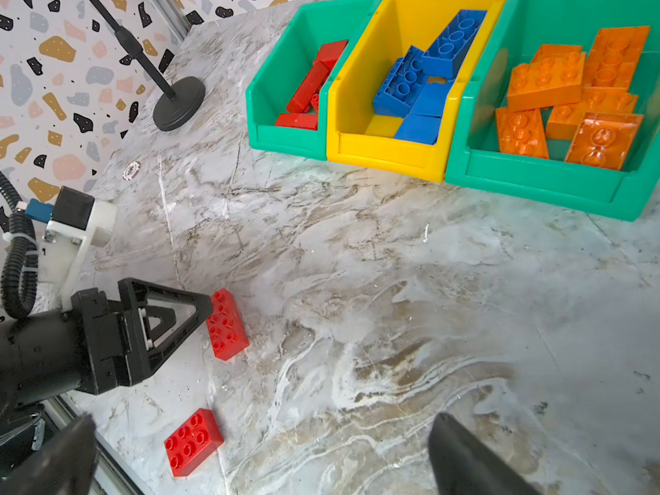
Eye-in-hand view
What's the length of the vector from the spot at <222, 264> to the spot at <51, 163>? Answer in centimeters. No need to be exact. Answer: About 49 centimeters.
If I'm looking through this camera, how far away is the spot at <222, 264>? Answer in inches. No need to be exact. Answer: Maybe 16 inches.
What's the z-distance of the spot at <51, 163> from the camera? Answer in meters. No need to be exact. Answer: It's roughly 0.57 meters from the lens.
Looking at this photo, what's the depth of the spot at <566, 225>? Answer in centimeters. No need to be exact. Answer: Around 30 centimeters.
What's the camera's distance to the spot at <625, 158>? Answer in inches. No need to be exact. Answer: Its depth is about 11 inches.
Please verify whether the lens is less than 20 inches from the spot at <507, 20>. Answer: yes
